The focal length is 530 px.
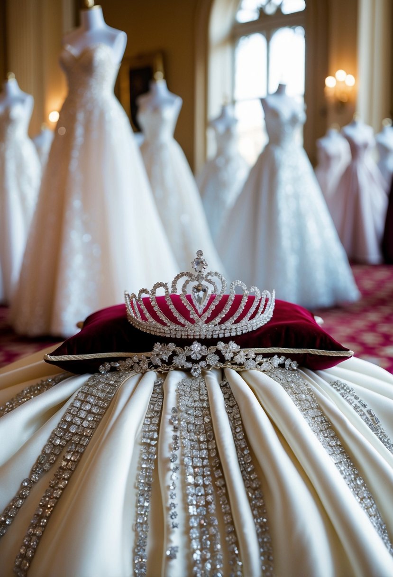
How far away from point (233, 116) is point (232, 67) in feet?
13.9

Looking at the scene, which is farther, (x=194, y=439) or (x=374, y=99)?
(x=374, y=99)

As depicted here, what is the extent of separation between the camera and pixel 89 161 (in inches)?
115

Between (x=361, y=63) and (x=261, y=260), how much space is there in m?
5.33

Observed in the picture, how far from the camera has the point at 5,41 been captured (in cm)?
1001

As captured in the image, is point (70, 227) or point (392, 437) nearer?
point (392, 437)

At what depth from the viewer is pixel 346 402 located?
3.90ft

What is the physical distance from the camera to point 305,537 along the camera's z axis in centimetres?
85

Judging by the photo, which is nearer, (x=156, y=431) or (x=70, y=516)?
(x=70, y=516)

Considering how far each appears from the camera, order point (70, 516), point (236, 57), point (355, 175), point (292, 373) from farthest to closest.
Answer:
1. point (236, 57)
2. point (355, 175)
3. point (292, 373)
4. point (70, 516)

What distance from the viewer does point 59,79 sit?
10.1 m

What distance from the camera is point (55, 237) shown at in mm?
2908

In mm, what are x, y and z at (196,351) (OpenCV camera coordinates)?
(-1, 145, 1226)

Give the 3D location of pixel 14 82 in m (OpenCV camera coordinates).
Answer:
(-1.49, -1.68, 4.38)

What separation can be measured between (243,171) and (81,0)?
6.09 meters

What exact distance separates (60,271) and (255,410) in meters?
1.91

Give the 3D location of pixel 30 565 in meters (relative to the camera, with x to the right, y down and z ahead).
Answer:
(-0.28, 0.46, 0.90)

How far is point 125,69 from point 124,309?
32.2 feet

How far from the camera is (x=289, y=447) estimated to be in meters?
1.02

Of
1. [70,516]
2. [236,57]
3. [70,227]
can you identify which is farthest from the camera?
[236,57]

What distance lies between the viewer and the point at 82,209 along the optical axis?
286 centimetres

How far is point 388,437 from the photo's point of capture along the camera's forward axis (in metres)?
1.17

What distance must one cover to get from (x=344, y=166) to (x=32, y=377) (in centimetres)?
750
